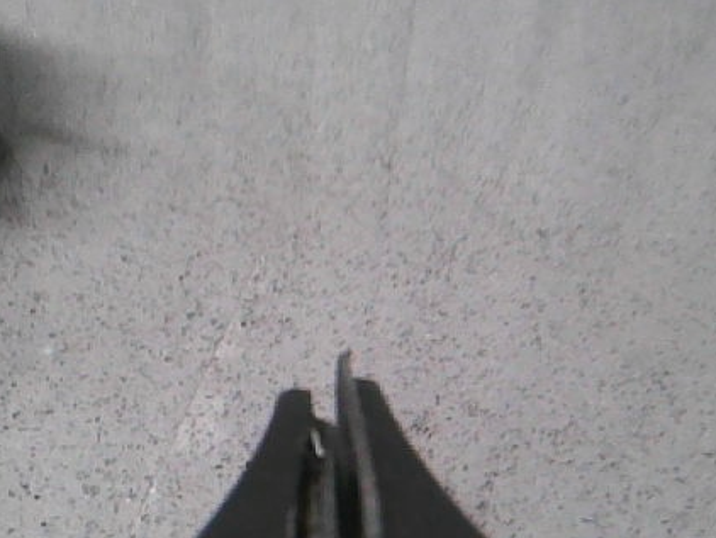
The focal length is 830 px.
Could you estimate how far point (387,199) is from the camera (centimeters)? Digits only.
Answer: 41.5
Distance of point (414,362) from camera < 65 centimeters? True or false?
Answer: true
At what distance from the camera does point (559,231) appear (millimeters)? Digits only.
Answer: 408
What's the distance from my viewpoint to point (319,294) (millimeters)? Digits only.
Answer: 360
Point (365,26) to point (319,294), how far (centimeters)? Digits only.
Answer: 26.2
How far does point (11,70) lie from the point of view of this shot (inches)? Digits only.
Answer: 18.6
